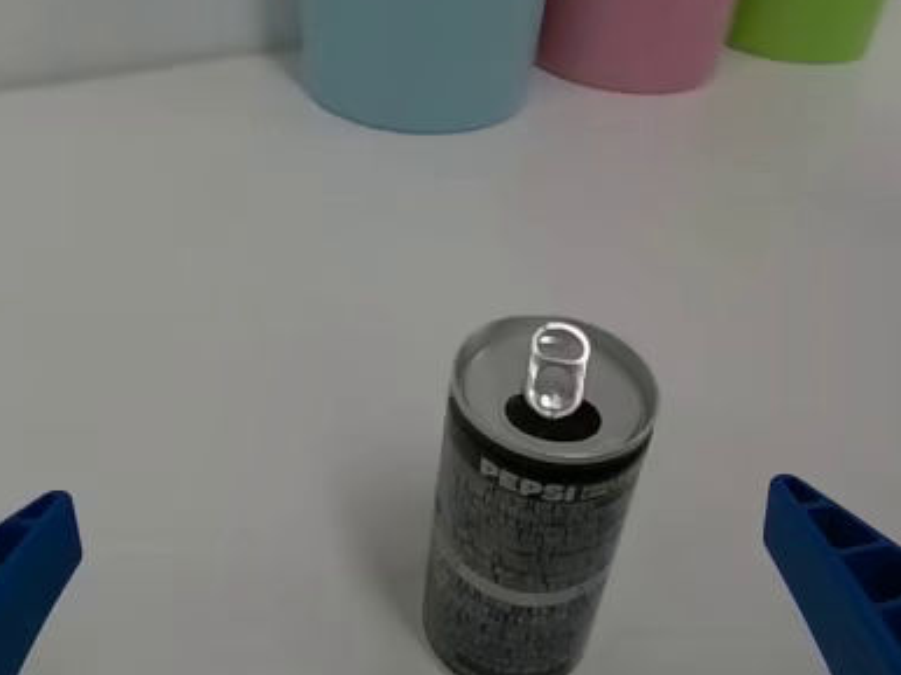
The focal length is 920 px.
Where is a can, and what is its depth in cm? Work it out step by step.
Location: (542, 503)
Endpoints: (438, 487), (623, 524)
Span in pixels = sqrt((623 - 438)^2 + (524 - 487)^2) = 189 px
Actual span ≈ 4.8 cm
Depth = focal length * actual span / span in pixels = 920 * 4.8 / 189 = 23.4 cm
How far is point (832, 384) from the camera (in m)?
0.388
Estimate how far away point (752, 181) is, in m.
0.540
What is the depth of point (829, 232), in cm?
49.5
